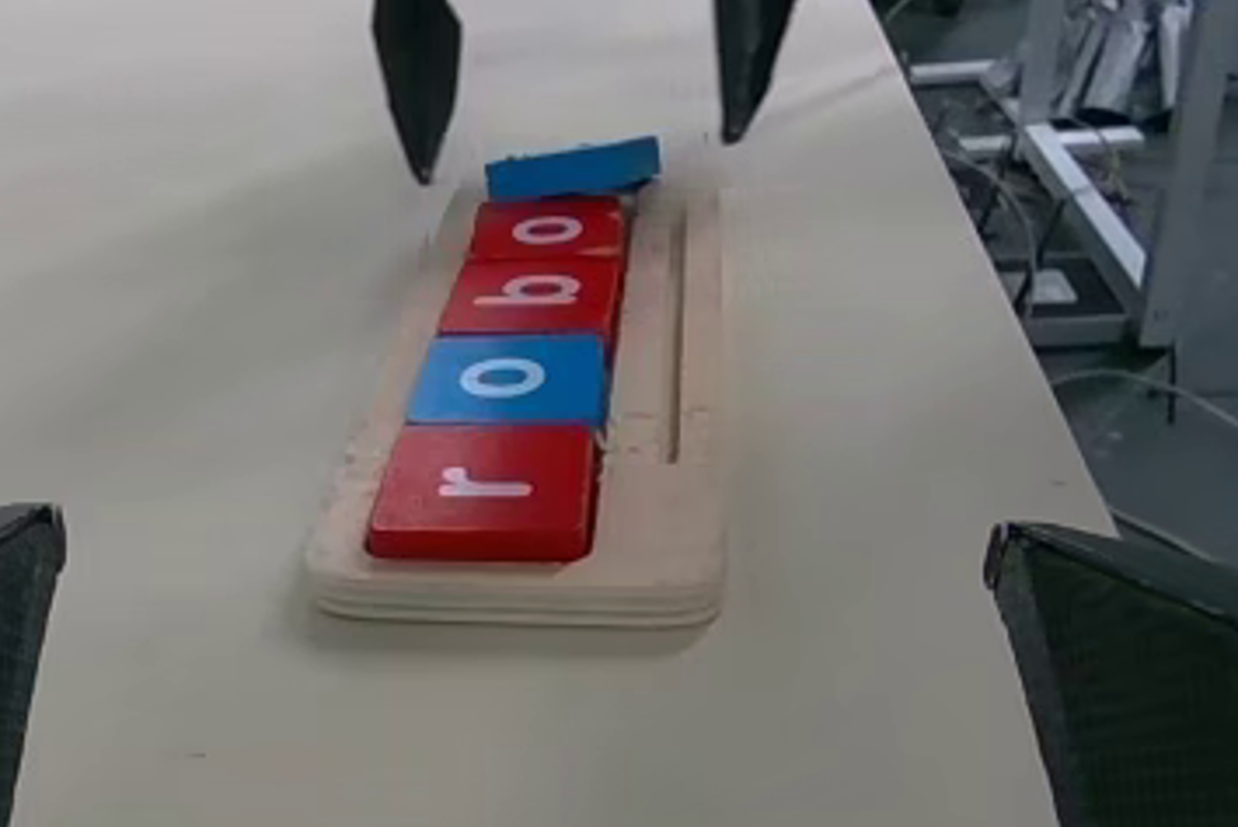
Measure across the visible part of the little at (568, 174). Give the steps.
Real size ≈ 3.9 cm
Opposite edges: (485, 186), (662, 161)
Size in the image = √((662 − 485)² + (186 − 161)²) = 179 px
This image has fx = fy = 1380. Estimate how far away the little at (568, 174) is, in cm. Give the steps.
Distance = focal length × real size / size in the image = 1380 × 3.9 / 179 = 30.1 cm
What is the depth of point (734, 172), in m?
0.319
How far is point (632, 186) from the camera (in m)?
0.300
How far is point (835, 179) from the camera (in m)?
0.311
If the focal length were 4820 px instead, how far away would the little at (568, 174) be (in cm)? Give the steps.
Distance = focal length × real size / size in the image = 4820 × 3.9 / 179 = 105.0 cm
